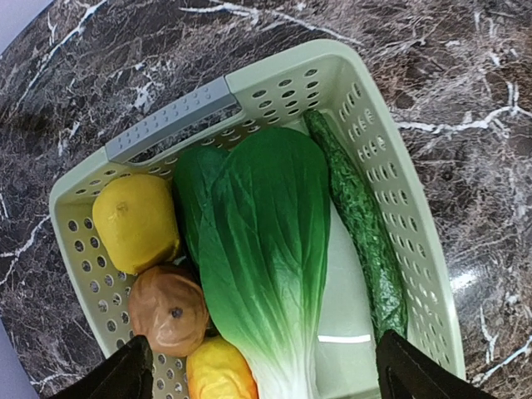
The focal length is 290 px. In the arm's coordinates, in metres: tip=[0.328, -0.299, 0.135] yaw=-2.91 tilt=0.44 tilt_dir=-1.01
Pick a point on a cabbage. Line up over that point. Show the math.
Cabbage: pixel (261, 243)
Spot straight below the gripper: (281, 296)
Offset right in the image ≈ -0.010 m
Offset up in the image ≈ 0.031 m
Image right, in the arm's axes = (cos(yaw), sin(yaw)) = (cos(-2.91), sin(-2.91)) = (-0.973, -0.230)
Image up, in the arm's axes = (-sin(yaw), cos(yaw)) = (0.230, -0.973)
Move = offset right * image right + offset up * image up = -0.010 * (-0.973, -0.230) + 0.031 * (0.230, -0.973) = (0.017, -0.028) m
Goal = tip + move = (0.328, -0.299) + (0.017, -0.028) = (0.345, -0.327) m
Distance to move = sqrt(0.017^2 + (-0.028)^2) = 0.033 m
Already lined up (within 0.02 m)? 0.033 >= 0.02, so no
